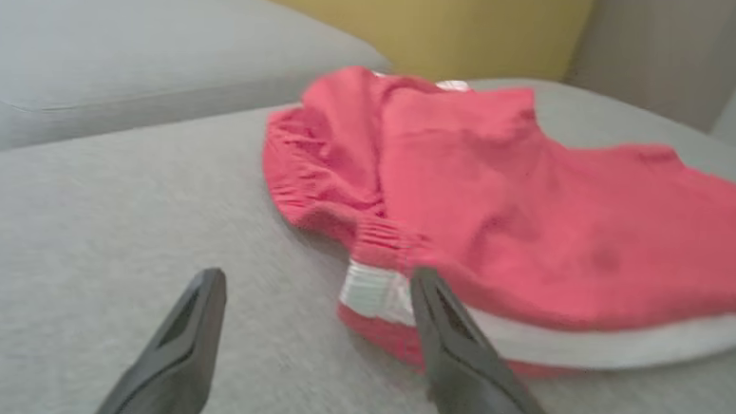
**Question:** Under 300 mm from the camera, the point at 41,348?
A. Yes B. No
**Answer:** A

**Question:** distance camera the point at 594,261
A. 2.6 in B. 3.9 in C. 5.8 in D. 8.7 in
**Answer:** D

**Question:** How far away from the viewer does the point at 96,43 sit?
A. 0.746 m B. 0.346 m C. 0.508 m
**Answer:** C

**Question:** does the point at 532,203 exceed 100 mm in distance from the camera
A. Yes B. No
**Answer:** A

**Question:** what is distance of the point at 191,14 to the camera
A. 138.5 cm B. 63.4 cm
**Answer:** B

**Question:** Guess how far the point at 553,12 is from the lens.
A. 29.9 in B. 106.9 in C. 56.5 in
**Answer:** A

